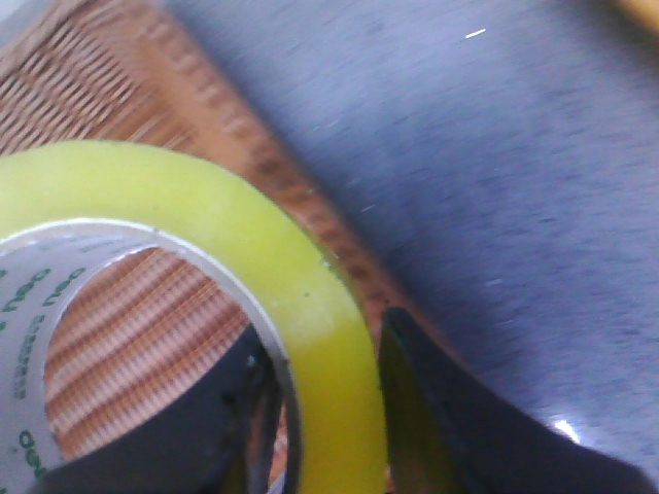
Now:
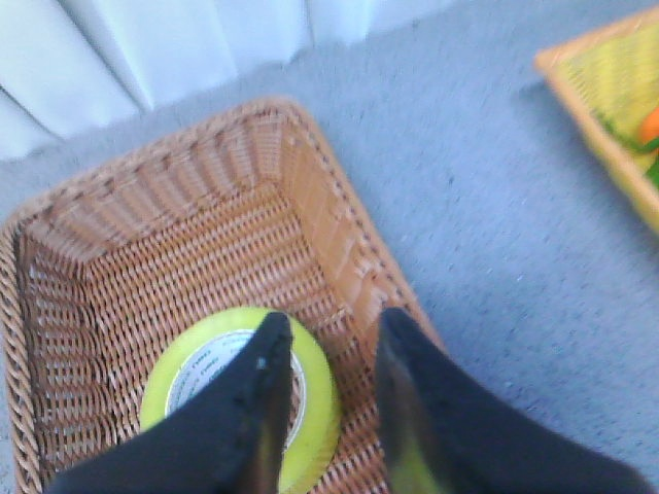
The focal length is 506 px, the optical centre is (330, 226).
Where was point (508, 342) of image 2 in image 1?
[489, 230]
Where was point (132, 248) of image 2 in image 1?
hidden
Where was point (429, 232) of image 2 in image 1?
[367, 104]
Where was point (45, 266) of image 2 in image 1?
out of view
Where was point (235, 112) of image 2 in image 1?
[51, 10]
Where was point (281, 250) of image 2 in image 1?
hidden
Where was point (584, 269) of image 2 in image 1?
[580, 103]
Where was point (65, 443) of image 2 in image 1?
out of view
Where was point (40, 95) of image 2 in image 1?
out of view
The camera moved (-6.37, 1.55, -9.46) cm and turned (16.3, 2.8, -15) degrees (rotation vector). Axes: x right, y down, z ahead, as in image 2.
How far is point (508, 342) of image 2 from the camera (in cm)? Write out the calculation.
Match in image 1: (489, 230)
Lens distortion: small
Corrected for the turn = (489, 230) rotated by (-16.3, -2.8, 15) degrees = (444, 416)
Disparity in y = 416 − 342 = 74 px
Pixels from centre = 416 − 226 = 190 px
Depth = (focal length × move down − pixels from centre × move ahead) / disparity = (506 × 1.55 − 190 × (-9.46)) / 74 = (784.3 − (-1797.4)) / 74 = 2581.7 / 74 = 34.9 cm
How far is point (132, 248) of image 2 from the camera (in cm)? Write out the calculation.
Match in image 1: hidden, so can't triangulate
Depth ≈ 39.9 cm
